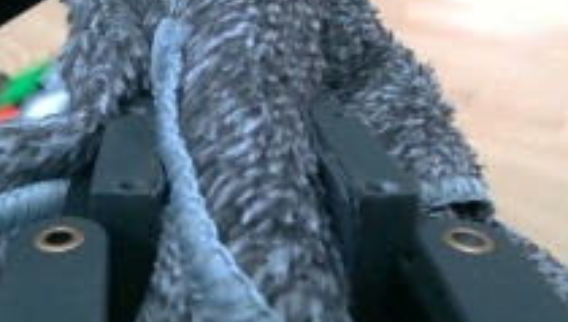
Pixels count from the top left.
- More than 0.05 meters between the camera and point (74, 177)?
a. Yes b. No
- a
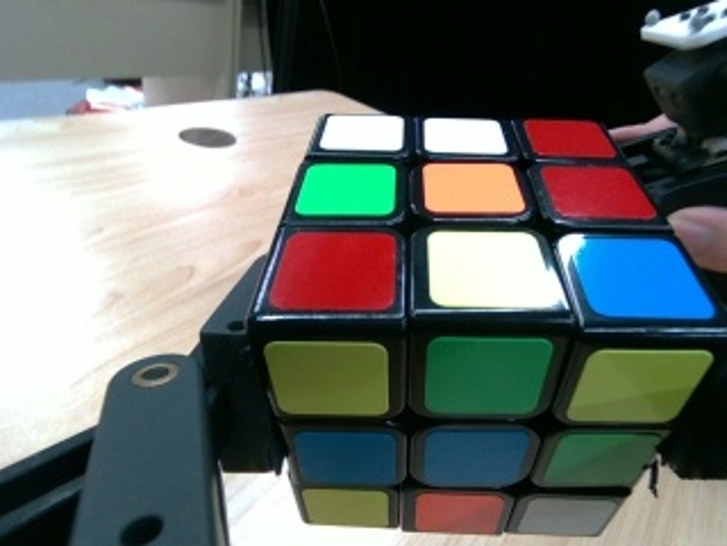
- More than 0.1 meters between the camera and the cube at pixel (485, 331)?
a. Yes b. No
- b
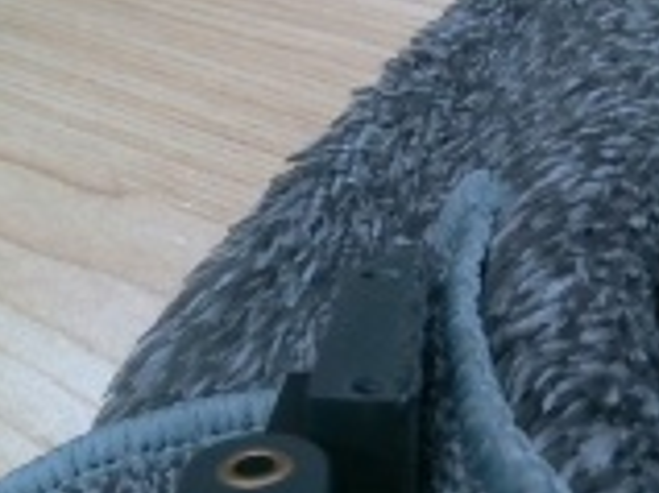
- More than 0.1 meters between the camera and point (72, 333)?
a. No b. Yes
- b
